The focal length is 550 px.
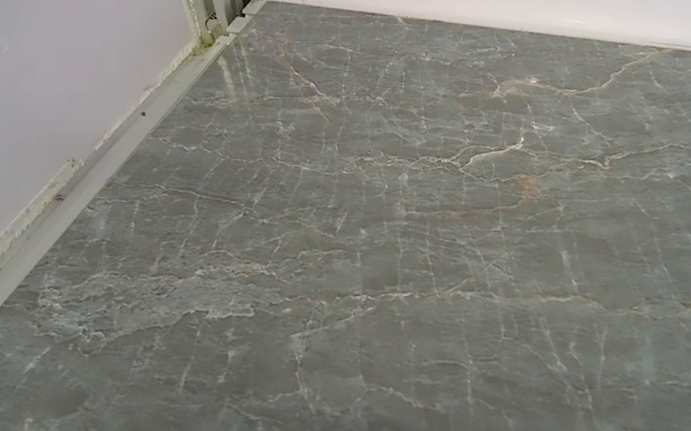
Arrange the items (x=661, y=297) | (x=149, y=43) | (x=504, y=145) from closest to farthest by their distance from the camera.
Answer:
1. (x=661, y=297)
2. (x=504, y=145)
3. (x=149, y=43)

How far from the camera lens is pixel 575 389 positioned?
210 mm

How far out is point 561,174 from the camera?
0.289 m

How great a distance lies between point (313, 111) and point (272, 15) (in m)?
0.126

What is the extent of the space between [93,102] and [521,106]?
282mm

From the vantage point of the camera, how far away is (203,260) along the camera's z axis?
0.901 ft

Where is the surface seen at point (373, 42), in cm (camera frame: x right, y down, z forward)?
(2.3, -11.7, 39.4)

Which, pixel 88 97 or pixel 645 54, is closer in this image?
pixel 645 54

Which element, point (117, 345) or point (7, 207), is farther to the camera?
point (7, 207)

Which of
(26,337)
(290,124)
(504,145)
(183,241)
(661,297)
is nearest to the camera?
(661,297)

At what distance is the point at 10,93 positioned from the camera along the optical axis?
1.107 feet

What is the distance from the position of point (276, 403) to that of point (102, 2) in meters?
0.291

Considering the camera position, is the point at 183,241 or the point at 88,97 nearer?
the point at 183,241

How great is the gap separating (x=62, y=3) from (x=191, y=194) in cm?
15.2

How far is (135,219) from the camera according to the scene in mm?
297

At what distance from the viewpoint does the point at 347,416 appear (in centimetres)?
21.4

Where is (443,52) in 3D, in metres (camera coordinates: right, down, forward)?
(0.070, -0.107, 0.378)

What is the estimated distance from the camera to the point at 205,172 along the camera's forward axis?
0.317 m

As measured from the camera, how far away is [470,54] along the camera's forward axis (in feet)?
1.232

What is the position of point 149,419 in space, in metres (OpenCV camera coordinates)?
(-0.072, 0.072, 0.224)

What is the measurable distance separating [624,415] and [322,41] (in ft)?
0.987

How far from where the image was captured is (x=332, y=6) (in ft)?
1.472

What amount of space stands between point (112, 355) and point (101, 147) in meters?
0.197
